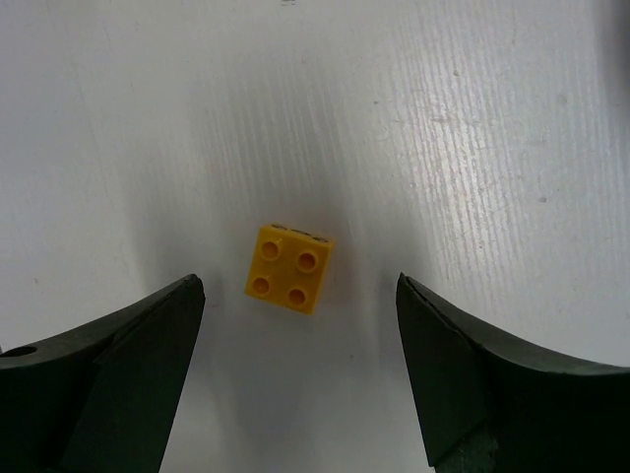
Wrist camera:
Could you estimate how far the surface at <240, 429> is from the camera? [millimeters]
202 millimeters.

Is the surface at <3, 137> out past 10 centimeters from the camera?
Yes.

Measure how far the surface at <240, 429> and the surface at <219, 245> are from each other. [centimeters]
9.8 centimeters.

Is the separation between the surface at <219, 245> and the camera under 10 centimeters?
No.

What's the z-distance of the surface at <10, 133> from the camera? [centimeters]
19.6 centimeters.

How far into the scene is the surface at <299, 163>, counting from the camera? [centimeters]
17.6 centimeters.

